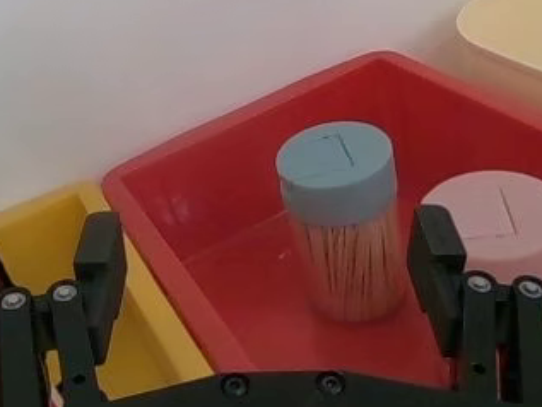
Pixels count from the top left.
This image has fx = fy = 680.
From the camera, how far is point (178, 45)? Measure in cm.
34.2 centimeters.
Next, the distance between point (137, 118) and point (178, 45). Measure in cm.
About 4.4 centimeters, straight-line.
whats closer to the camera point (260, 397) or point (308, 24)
The closer one is point (260, 397).
